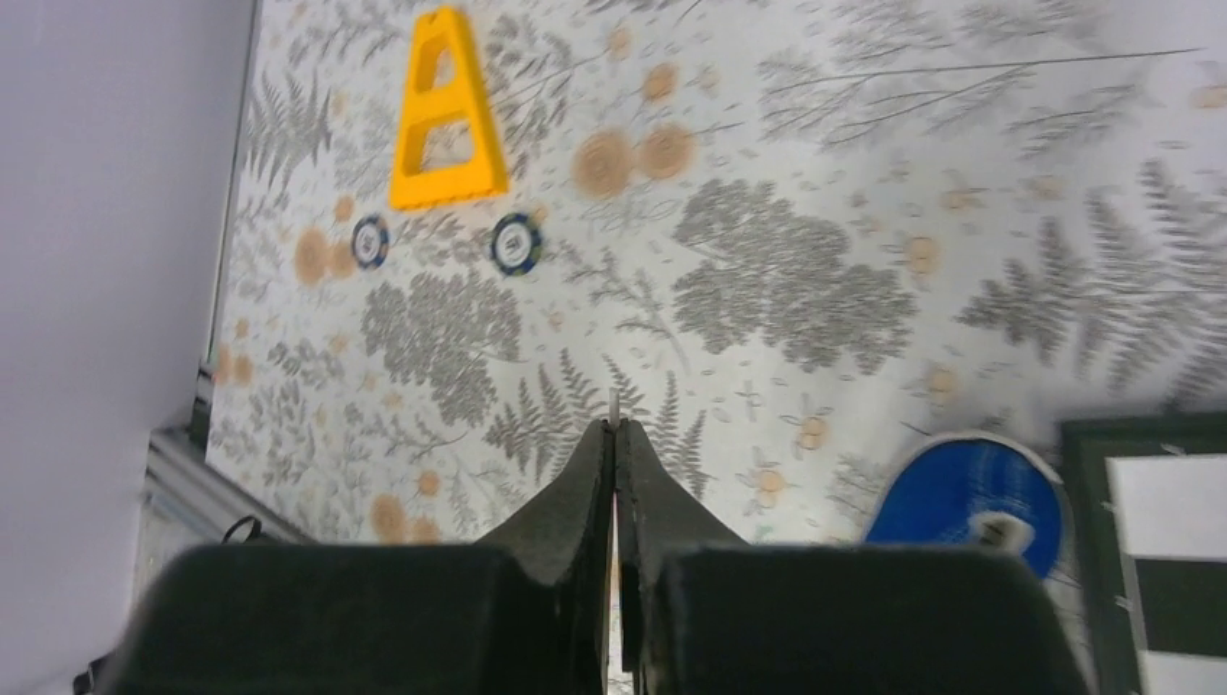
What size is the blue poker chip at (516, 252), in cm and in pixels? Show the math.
Actual size ≈ 3.9 cm
Edges: (516, 213), (516, 275)
Size in the image = 275 − 213 = 62 px
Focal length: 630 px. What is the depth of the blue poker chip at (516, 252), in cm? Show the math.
Depth = focal length × actual size / size in the image = 630 × 3.9 / 62 = 39.6 cm
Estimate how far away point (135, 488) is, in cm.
65.5
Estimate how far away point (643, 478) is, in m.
0.103
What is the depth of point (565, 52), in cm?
37.3
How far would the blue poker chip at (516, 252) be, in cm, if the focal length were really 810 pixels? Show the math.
Depth = focal length × actual size / size in the image = 810 × 3.9 / 62 = 51.0 cm
